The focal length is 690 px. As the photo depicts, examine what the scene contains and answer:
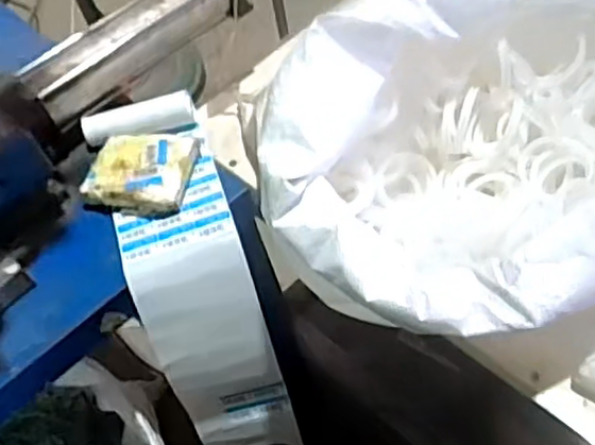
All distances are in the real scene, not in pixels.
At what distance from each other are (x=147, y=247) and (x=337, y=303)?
0.21m

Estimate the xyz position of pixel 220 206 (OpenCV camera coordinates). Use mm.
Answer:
(-74, -15, 698)

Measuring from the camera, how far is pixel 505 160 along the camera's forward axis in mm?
631

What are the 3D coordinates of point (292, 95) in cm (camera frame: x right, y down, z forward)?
(-0.2, -9.8, 55.0)

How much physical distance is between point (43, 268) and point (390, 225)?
335 millimetres

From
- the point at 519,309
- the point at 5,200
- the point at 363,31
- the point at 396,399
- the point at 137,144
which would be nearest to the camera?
the point at 519,309

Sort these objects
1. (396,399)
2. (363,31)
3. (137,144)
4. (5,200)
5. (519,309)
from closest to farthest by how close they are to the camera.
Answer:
(519,309)
(363,31)
(5,200)
(137,144)
(396,399)

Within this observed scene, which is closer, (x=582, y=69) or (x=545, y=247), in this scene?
(x=545, y=247)

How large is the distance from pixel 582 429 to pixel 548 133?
0.27m

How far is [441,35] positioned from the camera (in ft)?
1.96

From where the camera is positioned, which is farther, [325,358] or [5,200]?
[325,358]

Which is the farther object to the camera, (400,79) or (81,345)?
(81,345)

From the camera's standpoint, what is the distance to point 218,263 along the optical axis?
2.207 feet

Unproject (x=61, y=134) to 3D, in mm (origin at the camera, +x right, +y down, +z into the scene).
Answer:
(-239, -88, 750)

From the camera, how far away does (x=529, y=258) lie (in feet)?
1.69

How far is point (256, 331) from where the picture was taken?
693 millimetres

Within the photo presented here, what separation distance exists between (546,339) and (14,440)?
2.619 feet

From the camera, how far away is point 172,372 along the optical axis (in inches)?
27.75

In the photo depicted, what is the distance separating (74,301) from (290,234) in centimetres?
24.1

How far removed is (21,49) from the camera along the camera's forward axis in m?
0.93

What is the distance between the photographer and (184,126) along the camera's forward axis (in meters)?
0.77

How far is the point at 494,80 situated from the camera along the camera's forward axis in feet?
2.12

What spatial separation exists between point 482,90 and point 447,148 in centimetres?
6.5
